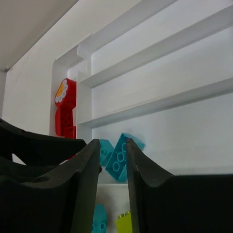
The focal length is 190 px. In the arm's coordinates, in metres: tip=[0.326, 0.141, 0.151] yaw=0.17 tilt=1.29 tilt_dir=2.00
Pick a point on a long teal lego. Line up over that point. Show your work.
Long teal lego: at (117, 160)
Spot straight below the gripper: (183, 155)
Gap right in the image ≈ -0.090 m
Gap up in the image ≈ -0.001 m
Image right, in the arm's axes = (cos(yaw), sin(yaw)) = (cos(0.17), sin(0.17)) = (0.986, 0.169)
Image up, in the arm's axes = (-sin(yaw), cos(yaw)) = (-0.169, 0.986)
Move = gap right * image right + gap up * image up = -0.090 * (0.986, 0.169) + (-0.001) * (-0.169, 0.986) = (-0.089, -0.016) m
Goal = tip + move = (0.326, 0.141) + (-0.089, -0.016) = (0.237, 0.125) m
Length of the move = sqrt((-0.089)^2 + (-0.016)^2) = 0.090 m
Lined up to begin with (within 0.02 m)? 0.090 >= 0.02, so no
